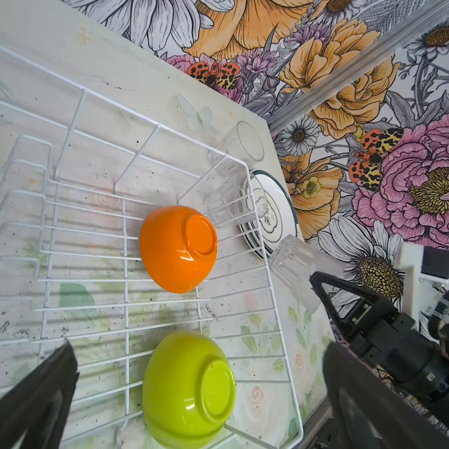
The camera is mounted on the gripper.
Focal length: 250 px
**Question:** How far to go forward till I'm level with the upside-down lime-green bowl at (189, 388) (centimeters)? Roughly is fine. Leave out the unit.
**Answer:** 9

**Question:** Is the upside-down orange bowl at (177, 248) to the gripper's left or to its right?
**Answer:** left

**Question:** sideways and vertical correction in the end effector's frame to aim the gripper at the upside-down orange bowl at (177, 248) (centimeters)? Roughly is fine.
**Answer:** 3 left, 8 down

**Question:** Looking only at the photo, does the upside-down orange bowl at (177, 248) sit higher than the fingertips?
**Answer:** yes

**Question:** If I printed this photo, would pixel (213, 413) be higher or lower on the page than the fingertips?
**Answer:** lower

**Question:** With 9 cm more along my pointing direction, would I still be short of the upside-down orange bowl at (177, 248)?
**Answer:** yes

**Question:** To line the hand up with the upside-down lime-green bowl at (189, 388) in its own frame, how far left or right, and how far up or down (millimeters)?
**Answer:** 10 left, 170 down

